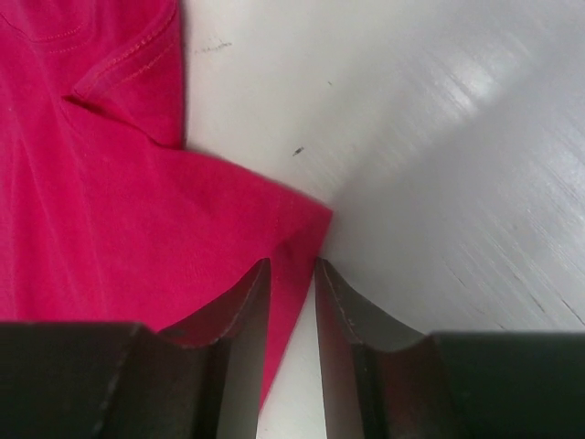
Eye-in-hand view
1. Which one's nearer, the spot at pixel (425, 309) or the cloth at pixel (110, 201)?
The spot at pixel (425, 309) is closer.
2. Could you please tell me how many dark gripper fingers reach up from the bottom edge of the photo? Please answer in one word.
Two
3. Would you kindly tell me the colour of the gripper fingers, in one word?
Black
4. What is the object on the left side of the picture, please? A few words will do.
A piece of folded fabric
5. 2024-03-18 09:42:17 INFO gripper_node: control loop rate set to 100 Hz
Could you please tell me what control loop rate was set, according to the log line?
The control loop rate was set to 100 Hz.
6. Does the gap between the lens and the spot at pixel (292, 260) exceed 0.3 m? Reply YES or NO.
NO.
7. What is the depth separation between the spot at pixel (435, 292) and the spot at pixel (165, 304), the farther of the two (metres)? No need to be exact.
Close to 0.08 m.
